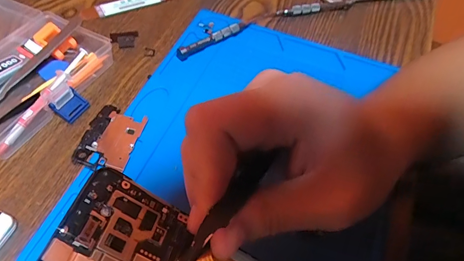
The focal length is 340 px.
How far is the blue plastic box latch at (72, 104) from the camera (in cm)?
30.4
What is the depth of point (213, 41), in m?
0.35
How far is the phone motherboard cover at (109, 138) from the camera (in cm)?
29.0
